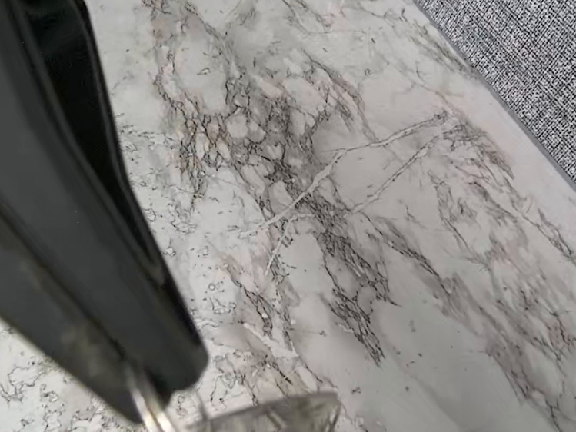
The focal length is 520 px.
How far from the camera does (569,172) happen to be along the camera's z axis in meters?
0.613

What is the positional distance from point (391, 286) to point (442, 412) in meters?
0.105

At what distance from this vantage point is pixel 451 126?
59.6cm

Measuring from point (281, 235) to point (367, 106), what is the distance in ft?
0.670

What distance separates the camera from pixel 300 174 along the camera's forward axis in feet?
1.669

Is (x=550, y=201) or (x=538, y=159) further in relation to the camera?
(x=538, y=159)

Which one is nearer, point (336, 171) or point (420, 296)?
point (420, 296)

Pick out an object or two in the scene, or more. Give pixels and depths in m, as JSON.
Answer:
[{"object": "table", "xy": [374, 161], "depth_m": 0.539}]

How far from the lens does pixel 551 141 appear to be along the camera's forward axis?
62.0 cm

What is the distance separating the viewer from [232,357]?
0.393 metres

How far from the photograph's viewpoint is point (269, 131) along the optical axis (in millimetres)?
532

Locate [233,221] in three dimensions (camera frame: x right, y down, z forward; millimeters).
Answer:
(-49, 4, 461)

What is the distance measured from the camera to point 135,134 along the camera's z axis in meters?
0.494

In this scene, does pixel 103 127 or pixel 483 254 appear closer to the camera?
pixel 103 127

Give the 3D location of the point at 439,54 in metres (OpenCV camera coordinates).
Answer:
(0.199, -0.201, 0.673)

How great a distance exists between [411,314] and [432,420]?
0.083 m

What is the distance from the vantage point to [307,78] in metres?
0.590

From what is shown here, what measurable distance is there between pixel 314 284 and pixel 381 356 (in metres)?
0.078
